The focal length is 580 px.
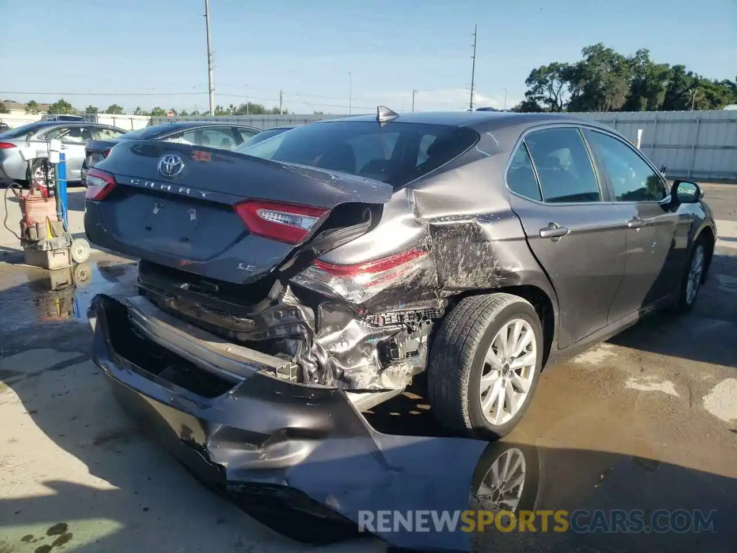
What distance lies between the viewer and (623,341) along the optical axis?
4676 mm

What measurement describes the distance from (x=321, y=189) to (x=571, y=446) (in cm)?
194

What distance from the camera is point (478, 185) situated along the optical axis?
9.31 ft

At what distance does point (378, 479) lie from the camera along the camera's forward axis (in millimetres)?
2217

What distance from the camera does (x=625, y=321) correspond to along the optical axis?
4.04m

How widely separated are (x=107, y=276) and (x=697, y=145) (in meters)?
21.8

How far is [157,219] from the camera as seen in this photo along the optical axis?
2590mm

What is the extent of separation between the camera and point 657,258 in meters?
4.20

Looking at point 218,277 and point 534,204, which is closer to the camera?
point 218,277

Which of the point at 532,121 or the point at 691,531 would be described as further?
the point at 532,121

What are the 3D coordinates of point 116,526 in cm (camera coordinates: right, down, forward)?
(-101, 100, 233)

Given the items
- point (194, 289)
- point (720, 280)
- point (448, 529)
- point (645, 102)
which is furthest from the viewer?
point (645, 102)

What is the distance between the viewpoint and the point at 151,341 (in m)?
2.75

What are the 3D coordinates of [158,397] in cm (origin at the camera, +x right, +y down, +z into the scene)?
(-86, 50, 238)

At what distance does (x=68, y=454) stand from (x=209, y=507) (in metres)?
0.87

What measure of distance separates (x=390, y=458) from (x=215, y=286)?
1.03 meters

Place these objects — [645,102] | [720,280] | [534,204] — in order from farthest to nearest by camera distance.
[645,102]
[720,280]
[534,204]

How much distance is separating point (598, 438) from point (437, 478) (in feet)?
4.25

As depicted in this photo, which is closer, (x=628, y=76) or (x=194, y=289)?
(x=194, y=289)

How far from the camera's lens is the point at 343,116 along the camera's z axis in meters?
4.04

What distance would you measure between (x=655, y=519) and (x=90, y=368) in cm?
334

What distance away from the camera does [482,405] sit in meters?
2.84

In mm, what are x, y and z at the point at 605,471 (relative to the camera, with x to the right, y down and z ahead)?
(1159, 954, 2838)
